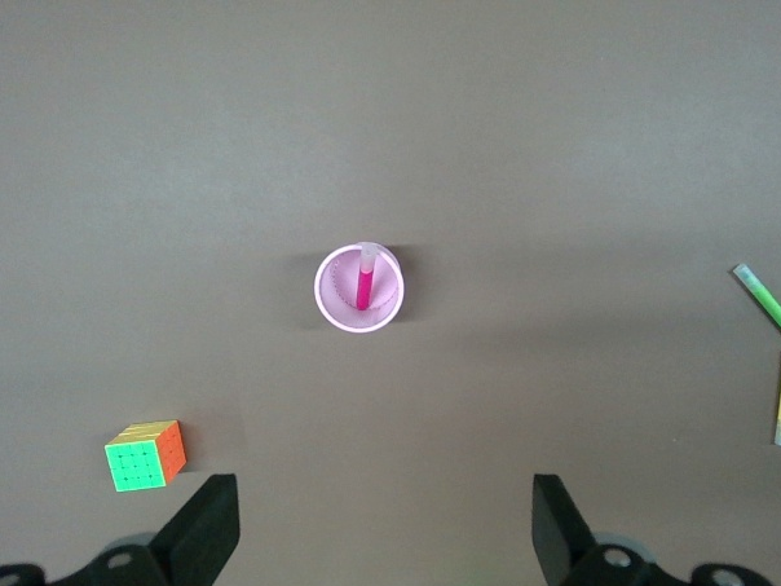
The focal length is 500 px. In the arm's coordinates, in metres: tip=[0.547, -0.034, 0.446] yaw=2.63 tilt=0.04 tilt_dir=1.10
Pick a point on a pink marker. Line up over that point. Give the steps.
Pink marker: at (369, 249)
Going straight down, the gripper lands at: (408, 317)
Offset right in the image ≈ -0.037 m
Offset up in the image ≈ 0.084 m
Image right, in the arm's axes = (cos(yaw), sin(yaw)) = (cos(2.63), sin(2.63)) = (-0.872, 0.490)
Image up, in the arm's axes = (-sin(yaw), cos(yaw)) = (-0.490, -0.872)
Move = offset right * image right + offset up * image up = -0.037 * (-0.872, 0.490) + 0.084 * (-0.490, -0.872) = (-0.009, -0.091) m
Goal = tip + move = (0.547, -0.034) + (-0.009, -0.091) = (0.538, -0.125) m
Length of the move = sqrt((-0.009)^2 + (-0.091)^2) = 0.091 m
Lined up already (within 0.02 m)? 0.091 >= 0.02, so no
